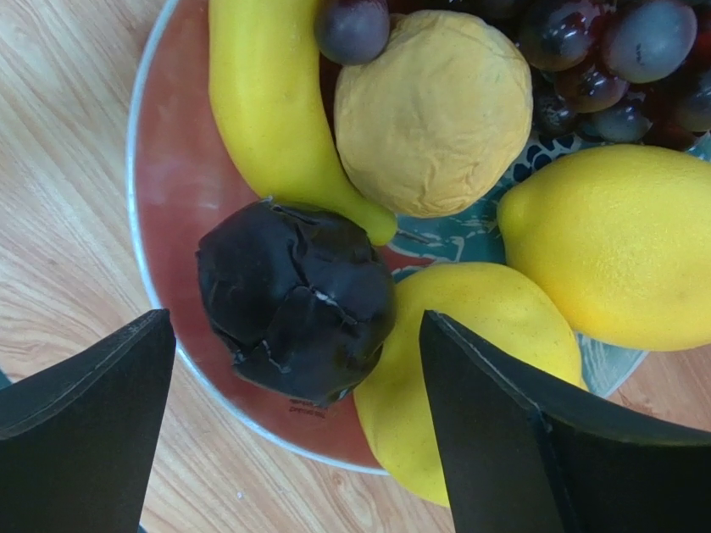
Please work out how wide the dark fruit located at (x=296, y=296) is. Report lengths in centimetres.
approximately 5.2 centimetres
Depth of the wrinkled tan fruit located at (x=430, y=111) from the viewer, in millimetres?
approximately 144 millimetres
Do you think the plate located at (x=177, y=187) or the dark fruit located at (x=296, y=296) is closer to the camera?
the dark fruit
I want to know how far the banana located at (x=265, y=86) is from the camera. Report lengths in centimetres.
approximately 15.2 centimetres
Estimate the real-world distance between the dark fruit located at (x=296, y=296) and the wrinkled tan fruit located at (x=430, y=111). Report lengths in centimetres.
approximately 6.0 centimetres
